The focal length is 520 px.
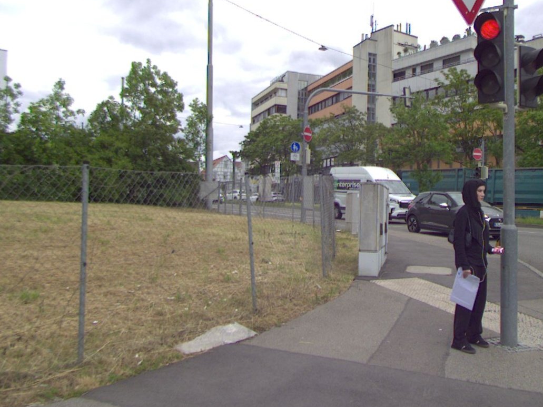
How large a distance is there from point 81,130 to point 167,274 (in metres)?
20.1

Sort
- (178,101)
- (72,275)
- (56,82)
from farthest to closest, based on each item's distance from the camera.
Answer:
(178,101)
(56,82)
(72,275)

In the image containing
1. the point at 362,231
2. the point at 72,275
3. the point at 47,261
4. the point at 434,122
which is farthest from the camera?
the point at 434,122

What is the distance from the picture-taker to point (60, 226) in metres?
9.73

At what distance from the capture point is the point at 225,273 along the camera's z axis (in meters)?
7.25

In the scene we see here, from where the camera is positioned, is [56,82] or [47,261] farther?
[56,82]

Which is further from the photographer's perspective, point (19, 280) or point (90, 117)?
point (90, 117)

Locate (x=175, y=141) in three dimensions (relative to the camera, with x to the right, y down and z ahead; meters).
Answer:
(-4.65, -2.92, 25.74)

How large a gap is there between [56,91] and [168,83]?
5245mm

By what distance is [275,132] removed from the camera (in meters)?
74.4

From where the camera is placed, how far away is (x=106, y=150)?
23538mm

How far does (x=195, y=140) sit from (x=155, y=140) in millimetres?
2504

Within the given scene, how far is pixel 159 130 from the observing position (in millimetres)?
24833

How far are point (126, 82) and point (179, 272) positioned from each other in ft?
71.4

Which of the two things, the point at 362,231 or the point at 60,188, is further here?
the point at 60,188

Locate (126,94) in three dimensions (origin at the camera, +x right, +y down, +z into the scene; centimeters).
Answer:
(-726, -527, 2666)

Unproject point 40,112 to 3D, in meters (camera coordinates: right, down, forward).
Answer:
(-9.91, -3.79, 23.15)

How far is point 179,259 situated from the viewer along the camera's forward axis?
8.03 m

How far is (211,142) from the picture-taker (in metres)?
27.0

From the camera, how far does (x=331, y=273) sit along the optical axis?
25.6 ft

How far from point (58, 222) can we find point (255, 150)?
7042 centimetres

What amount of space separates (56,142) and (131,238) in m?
15.9

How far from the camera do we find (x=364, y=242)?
321 inches
